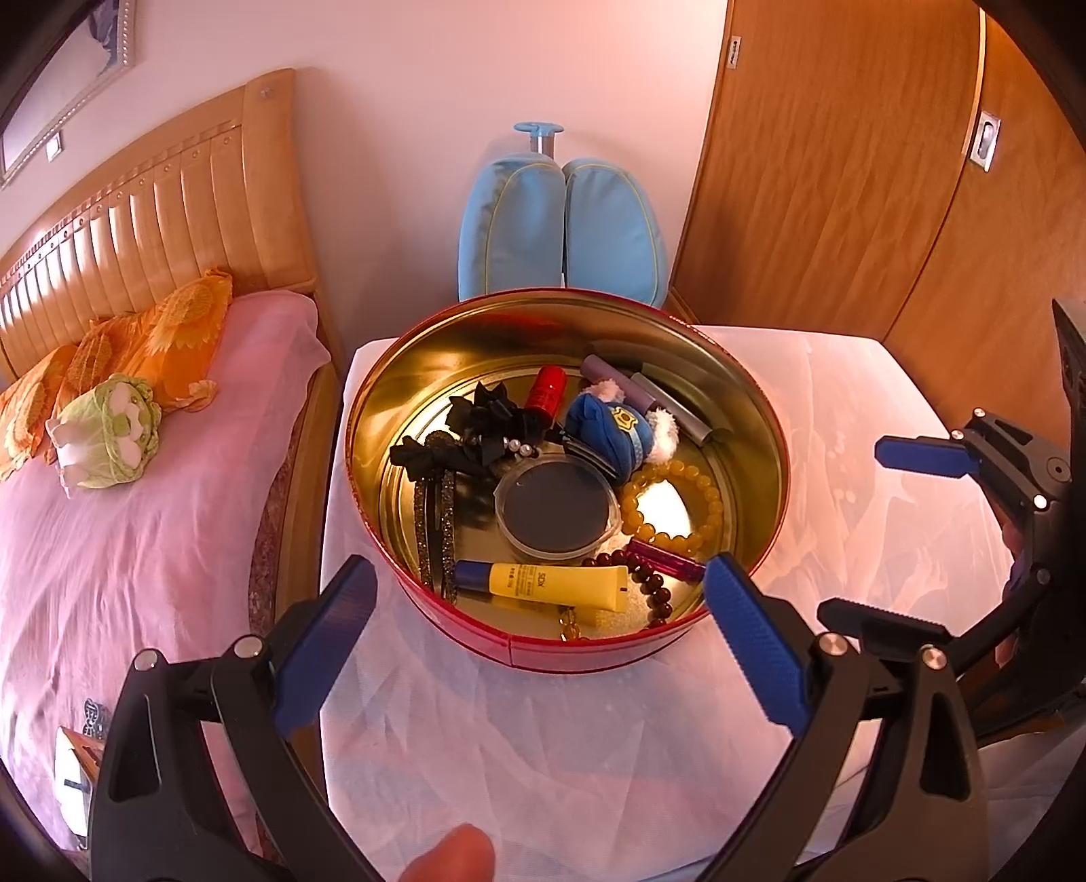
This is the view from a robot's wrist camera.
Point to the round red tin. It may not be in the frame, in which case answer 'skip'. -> (584, 652)
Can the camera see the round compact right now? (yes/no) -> yes
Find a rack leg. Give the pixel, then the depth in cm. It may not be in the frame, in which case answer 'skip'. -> skip
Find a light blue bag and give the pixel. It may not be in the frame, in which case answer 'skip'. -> (613, 232)
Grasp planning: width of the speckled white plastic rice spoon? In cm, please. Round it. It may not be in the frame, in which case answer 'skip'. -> skip
